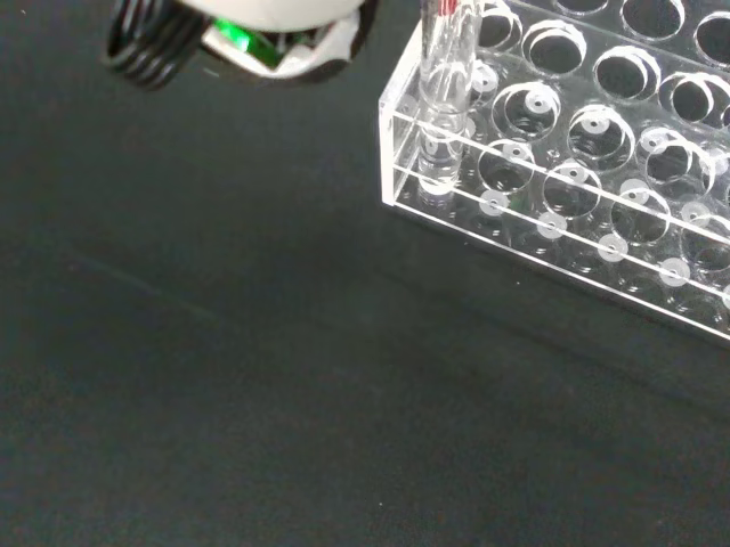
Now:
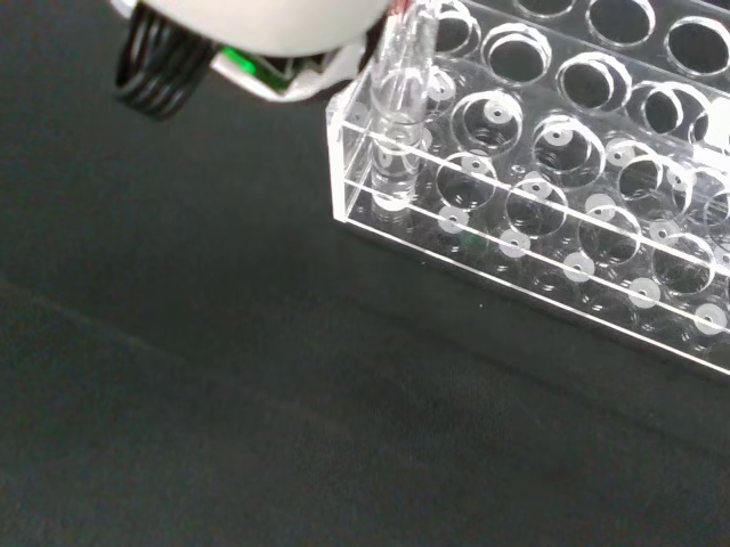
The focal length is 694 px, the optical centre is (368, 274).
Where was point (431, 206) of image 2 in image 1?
[474, 190]
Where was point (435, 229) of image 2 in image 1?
[477, 212]
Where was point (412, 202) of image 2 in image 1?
[456, 186]
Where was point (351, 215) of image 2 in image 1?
[399, 199]
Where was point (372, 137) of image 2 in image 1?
[419, 125]
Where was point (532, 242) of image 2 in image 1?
[568, 223]
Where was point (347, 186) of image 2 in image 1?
[395, 171]
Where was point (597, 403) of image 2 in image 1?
[627, 375]
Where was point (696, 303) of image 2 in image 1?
[724, 283]
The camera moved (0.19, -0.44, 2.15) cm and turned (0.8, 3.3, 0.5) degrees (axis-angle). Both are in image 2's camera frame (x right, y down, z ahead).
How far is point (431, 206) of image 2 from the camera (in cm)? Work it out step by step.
In image 1: (474, 190)
Lens distortion: small
With the camera's turn undone = (474, 190) rotated by (-0.8, -3.3, -0.5) degrees = (433, 200)
Disparity in y = 200 - 206 = -6 px, too small to triangulate
Depth: about 24.6 cm
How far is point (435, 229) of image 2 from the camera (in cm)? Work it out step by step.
In image 1: (477, 212)
Lens distortion: small
With the camera's turn undone = (477, 212) rotated by (-0.8, -3.3, -0.5) degrees = (436, 221)
Disparity in y = 221 - 229 = -8 px, too small to triangulate
Depth: about 26.0 cm
